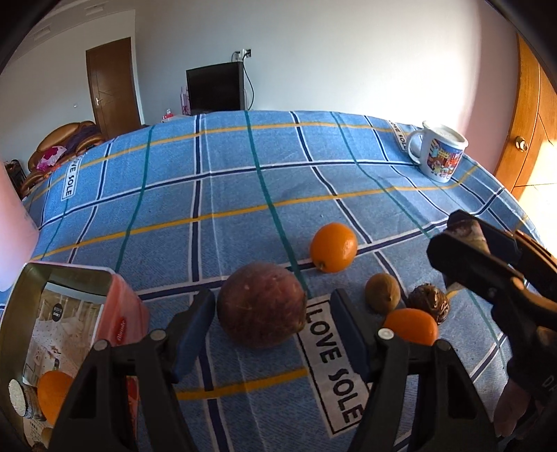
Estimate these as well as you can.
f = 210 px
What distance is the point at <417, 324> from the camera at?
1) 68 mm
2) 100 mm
2) 100 mm
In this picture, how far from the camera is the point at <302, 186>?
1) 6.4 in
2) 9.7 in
2) 9.7 in
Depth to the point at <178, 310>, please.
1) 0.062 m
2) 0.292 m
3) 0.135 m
3) 0.135 m
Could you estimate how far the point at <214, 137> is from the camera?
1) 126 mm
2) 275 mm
2) 275 mm
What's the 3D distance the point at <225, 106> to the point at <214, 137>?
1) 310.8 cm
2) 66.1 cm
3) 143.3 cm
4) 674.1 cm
3) 143.3 cm
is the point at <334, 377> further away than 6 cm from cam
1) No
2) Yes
2) Yes
